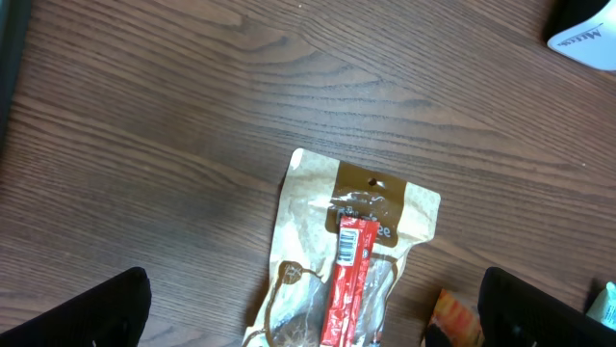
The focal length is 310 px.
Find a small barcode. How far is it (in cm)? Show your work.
Pixel: (347, 241)
Edge pixels: (345, 265), (349, 228)
Size in pixels = sqrt((349 - 345)**2 + (265 - 228)**2) = 37 px
Physical size ~ 3.3 cm
Depth = focal length * physical size / size in pixels = 310 * 3.3 / 37 = 27.6 cm
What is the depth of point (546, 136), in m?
0.321
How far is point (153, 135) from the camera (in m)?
0.259
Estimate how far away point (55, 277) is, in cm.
26.6
